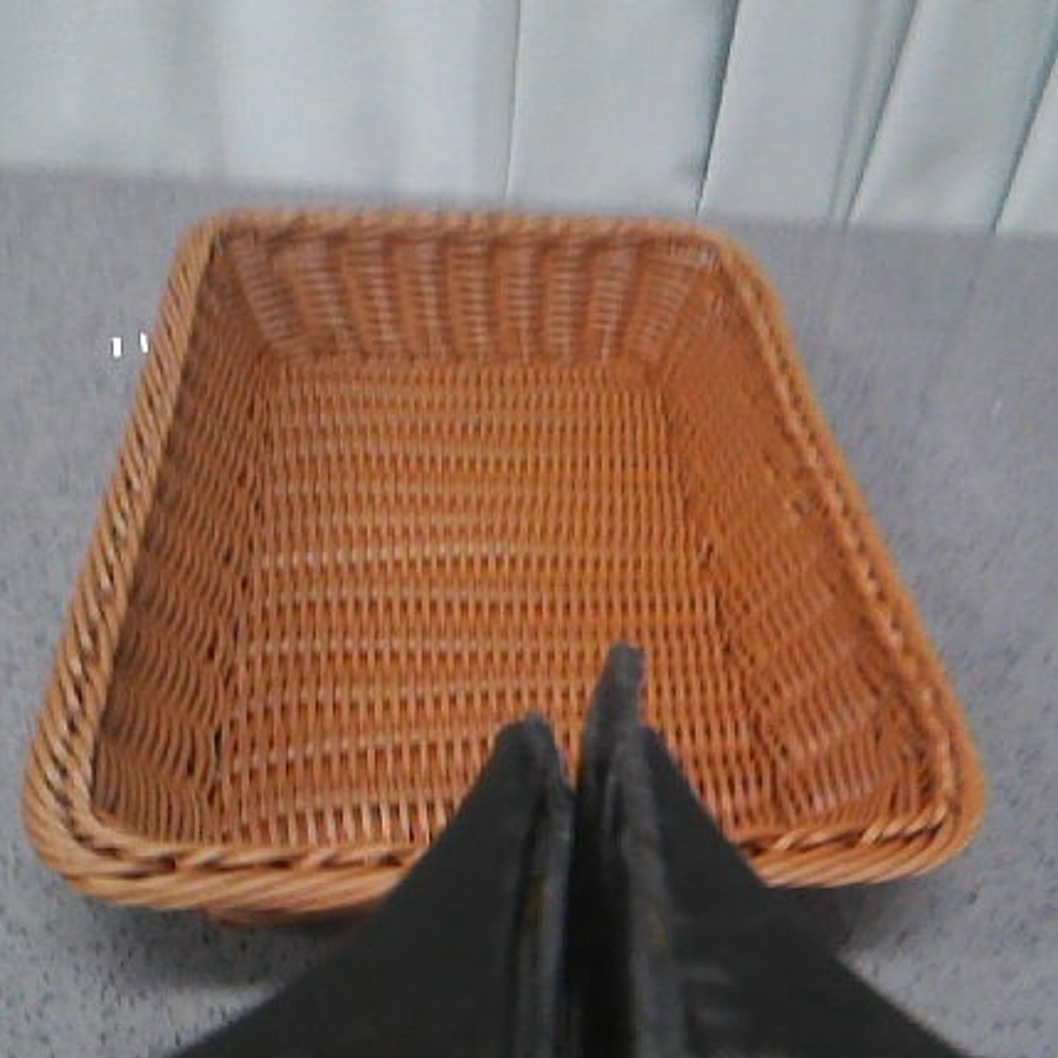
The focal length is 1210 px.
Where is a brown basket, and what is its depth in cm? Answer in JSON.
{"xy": [445, 455], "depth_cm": 49.0}
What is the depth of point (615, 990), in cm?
8.3
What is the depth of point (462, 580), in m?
0.431
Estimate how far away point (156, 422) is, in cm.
40.1
